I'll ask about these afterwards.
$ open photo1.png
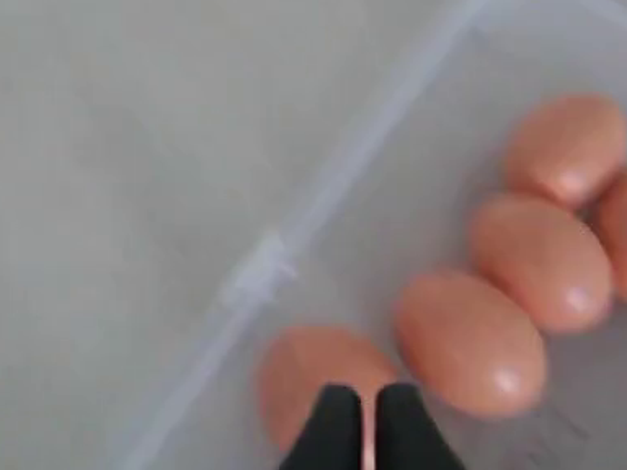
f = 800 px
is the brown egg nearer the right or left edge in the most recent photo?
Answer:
right
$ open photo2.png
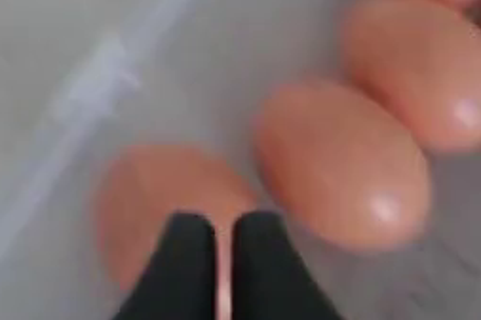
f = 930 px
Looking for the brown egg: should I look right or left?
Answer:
right
